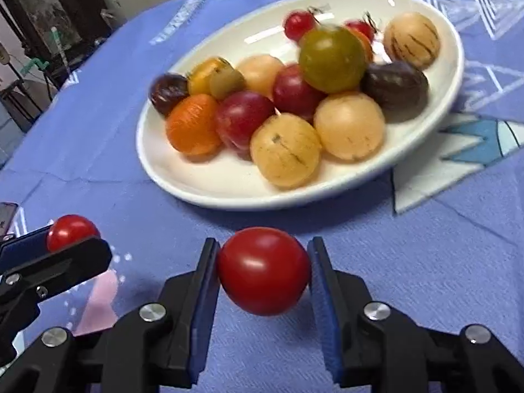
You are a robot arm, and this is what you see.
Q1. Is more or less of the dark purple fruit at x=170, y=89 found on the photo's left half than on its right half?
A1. more

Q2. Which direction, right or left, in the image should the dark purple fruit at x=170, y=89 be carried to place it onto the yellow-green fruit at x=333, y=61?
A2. right

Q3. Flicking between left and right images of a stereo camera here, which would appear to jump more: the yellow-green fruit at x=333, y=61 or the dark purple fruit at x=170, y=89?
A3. the yellow-green fruit

